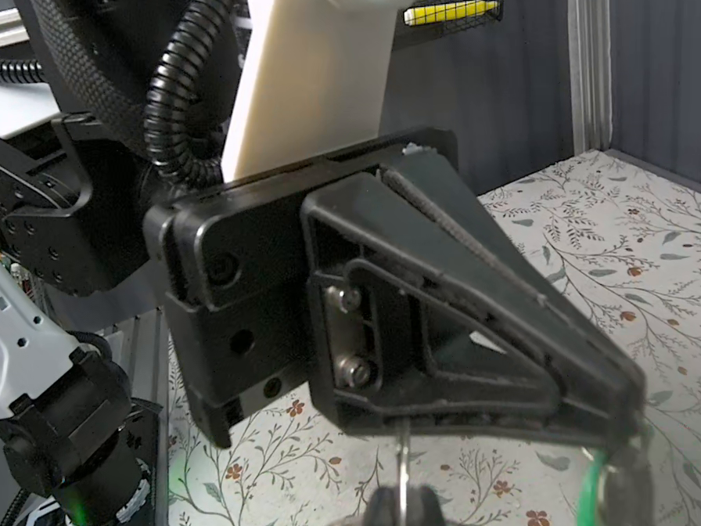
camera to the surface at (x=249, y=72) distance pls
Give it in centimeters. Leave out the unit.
12.9
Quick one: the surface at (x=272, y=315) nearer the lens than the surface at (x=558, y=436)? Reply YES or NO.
NO
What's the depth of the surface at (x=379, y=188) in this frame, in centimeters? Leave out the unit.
13.0
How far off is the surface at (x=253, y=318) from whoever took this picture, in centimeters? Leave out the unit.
13.9
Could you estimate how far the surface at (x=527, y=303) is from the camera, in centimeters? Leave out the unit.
10.6
